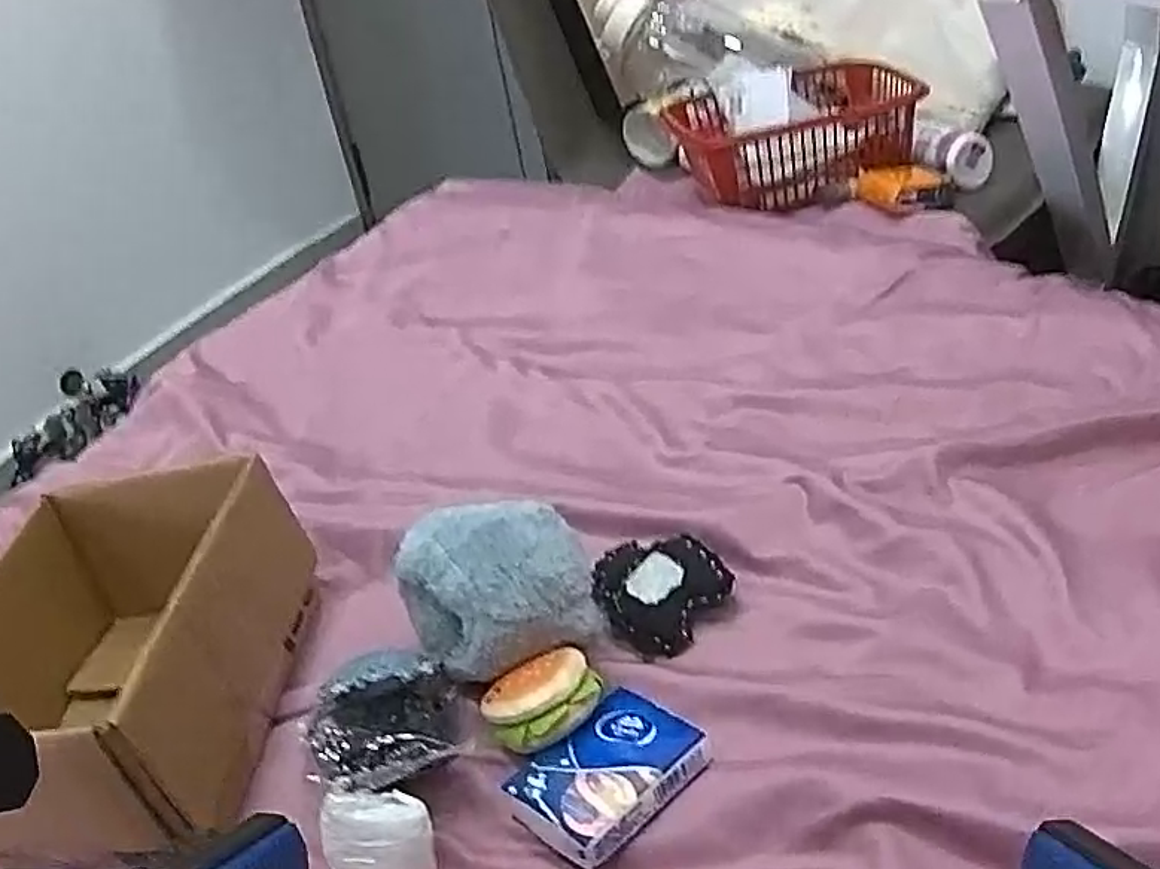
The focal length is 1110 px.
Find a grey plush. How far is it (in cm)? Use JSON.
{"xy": [492, 581], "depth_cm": 43.7}
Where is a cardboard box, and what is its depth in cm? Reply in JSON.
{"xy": [94, 594], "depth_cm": 57.0}
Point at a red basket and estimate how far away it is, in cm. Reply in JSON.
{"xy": [797, 164], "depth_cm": 81.8}
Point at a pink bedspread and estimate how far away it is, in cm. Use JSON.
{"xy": [1055, 548], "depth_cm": 49.1}
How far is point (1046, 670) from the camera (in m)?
0.44
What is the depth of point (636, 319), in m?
0.71
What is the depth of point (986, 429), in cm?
56.8
